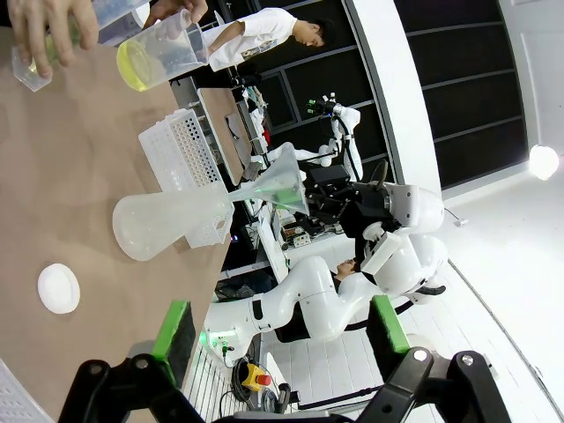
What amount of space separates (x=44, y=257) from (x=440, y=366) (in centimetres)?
35.7

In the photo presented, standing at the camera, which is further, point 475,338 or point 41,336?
point 475,338

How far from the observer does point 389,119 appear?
14.179 feet

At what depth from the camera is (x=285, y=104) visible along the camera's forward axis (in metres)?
4.543

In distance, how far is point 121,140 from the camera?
20.03 inches

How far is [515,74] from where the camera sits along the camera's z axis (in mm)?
4004

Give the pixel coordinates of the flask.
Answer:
(163, 225)

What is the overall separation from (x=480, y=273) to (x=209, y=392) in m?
3.448

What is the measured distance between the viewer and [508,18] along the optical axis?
3.610 metres

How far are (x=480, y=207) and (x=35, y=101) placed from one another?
517.0cm

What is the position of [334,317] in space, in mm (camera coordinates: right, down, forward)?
(142, 263, 798)

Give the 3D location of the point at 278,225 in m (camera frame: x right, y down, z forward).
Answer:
(-0.017, 0.066, 2.636)

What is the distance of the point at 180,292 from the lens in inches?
22.08

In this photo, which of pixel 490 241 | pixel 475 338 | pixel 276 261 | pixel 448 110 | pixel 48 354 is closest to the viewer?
pixel 48 354

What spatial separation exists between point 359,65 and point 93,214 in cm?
467.9

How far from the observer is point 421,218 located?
0.456m

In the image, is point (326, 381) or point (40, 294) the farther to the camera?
point (326, 381)

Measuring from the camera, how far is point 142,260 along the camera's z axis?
457mm
